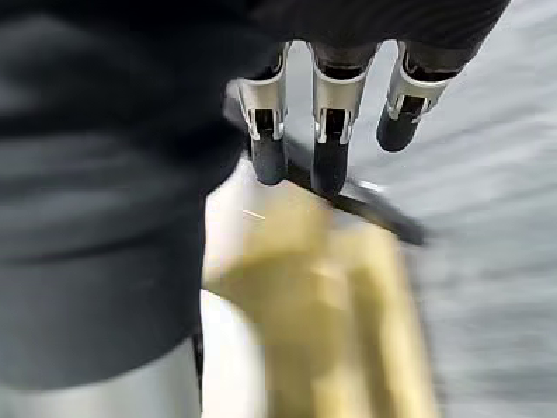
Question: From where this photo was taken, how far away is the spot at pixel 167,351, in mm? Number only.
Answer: 61

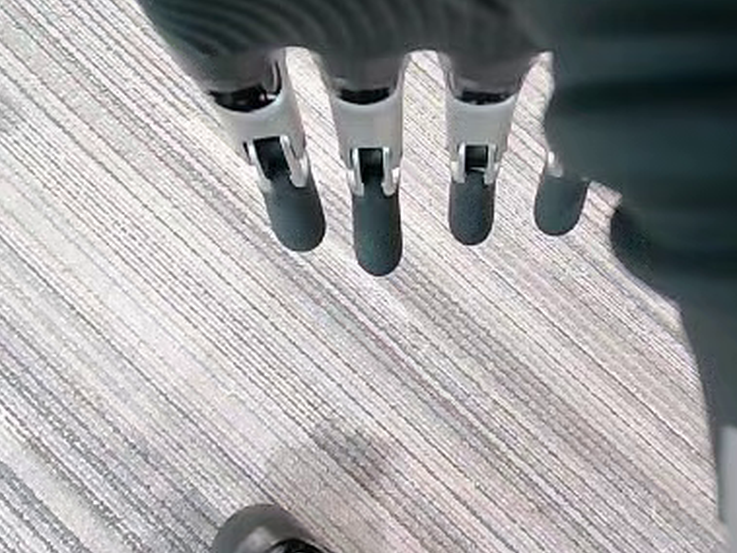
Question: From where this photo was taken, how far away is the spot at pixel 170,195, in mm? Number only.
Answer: 482

